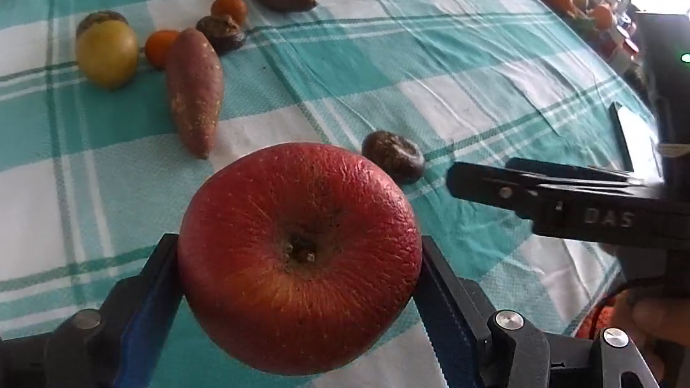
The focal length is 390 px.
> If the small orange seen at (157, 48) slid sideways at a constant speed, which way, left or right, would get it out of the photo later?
Right
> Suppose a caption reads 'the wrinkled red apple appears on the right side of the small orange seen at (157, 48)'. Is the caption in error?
No
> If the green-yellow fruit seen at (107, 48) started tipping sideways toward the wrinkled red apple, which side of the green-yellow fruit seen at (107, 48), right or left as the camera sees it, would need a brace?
Right
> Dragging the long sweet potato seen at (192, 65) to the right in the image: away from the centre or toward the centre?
Toward the centre
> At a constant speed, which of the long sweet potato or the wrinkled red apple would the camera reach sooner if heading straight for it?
The wrinkled red apple
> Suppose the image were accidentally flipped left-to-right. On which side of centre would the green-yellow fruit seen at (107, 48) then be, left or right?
Right
